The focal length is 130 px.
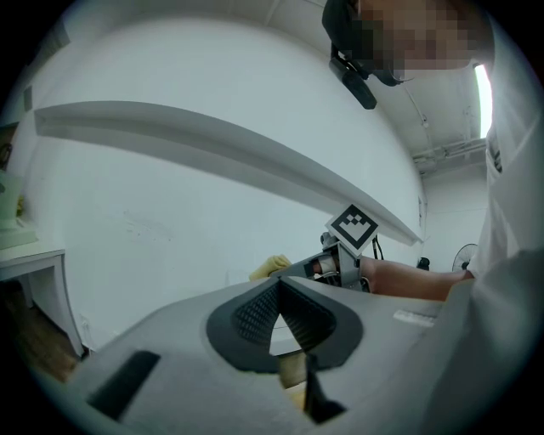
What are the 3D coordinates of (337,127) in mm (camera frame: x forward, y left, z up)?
(614, -377, 521)

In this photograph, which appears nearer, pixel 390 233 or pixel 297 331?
pixel 297 331

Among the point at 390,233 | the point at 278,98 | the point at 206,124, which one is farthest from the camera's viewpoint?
the point at 390,233

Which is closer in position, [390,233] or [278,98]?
[278,98]

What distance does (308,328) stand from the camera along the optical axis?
0.070m

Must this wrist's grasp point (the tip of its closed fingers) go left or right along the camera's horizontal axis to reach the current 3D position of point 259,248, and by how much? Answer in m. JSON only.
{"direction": "left", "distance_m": 0.071}

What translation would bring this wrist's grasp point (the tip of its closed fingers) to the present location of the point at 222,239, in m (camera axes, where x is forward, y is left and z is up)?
(0.415, 0.227, -0.043)

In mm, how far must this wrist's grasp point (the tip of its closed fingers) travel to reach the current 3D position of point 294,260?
583

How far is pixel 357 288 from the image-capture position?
5.89 inches

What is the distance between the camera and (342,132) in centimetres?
62.6

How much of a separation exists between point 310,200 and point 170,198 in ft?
2.320

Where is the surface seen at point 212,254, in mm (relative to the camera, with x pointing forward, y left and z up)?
(502, 259, -160)

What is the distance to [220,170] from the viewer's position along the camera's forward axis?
21.44 inches

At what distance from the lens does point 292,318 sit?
8.6 centimetres

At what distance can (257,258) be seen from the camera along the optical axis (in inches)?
22.75

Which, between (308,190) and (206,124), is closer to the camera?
(206,124)

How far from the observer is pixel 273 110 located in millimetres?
464

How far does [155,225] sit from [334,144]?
36.65 inches

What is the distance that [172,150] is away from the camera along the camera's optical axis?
45.7cm

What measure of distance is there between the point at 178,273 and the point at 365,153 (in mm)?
1247

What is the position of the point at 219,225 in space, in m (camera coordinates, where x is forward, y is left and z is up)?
(0.526, 0.230, -0.038)

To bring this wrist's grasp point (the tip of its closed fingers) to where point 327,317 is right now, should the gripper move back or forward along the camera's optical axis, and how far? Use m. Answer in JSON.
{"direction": "back", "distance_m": 0.054}

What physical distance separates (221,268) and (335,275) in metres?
0.486

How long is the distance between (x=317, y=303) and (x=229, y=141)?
2.129 feet

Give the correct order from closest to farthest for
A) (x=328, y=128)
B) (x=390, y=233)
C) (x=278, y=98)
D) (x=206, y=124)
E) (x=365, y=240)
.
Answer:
(x=365, y=240)
(x=206, y=124)
(x=278, y=98)
(x=328, y=128)
(x=390, y=233)

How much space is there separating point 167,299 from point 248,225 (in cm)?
49.7

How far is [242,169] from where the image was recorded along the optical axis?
58.6cm
